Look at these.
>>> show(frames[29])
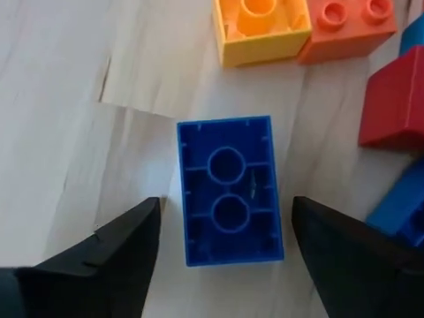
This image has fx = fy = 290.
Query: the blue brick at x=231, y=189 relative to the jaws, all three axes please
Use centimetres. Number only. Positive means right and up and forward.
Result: [+0.1, +1.2, -0.6]
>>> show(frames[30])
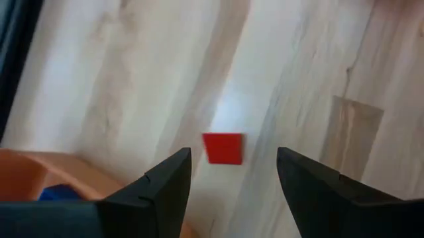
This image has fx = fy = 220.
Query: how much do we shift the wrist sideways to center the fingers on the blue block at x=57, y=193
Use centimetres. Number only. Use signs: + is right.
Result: -14.8
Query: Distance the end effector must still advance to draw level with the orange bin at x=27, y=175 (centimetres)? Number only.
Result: 7.5
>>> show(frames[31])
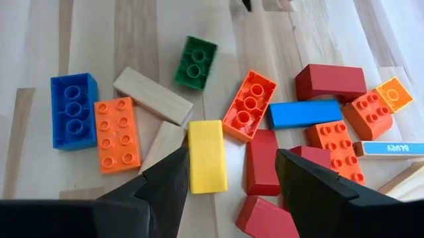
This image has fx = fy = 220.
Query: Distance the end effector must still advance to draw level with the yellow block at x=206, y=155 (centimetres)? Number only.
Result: 6.1
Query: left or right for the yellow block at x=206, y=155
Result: left
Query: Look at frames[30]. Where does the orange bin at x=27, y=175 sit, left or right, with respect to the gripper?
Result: left
